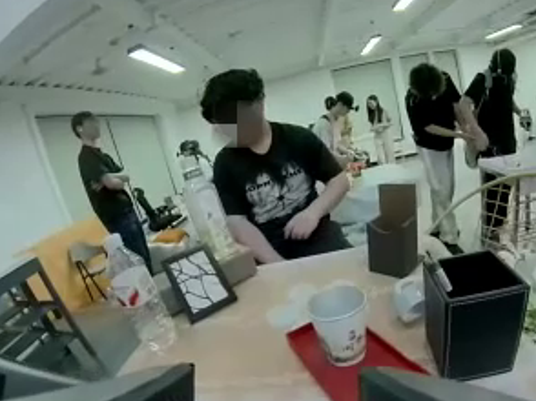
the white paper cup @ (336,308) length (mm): 99
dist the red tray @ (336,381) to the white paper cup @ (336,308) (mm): 92
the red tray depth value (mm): 306
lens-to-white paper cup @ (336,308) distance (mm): 350
